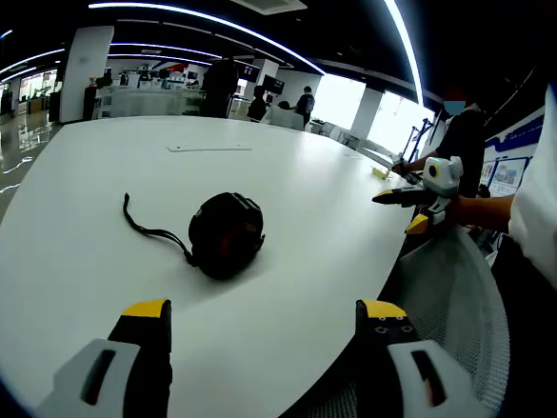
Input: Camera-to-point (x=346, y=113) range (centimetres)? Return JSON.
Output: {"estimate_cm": 537.9}
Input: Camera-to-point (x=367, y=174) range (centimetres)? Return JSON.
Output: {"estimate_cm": 101.6}
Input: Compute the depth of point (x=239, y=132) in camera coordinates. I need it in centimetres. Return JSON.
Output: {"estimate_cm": 90.0}
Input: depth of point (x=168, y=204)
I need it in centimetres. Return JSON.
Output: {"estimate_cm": 29.5}
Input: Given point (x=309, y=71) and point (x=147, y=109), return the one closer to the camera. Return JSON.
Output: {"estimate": "point (x=147, y=109)"}
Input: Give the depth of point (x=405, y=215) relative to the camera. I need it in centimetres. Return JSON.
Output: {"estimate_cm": 65.1}
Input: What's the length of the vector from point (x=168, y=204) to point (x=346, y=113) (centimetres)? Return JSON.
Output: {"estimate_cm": 627.0}
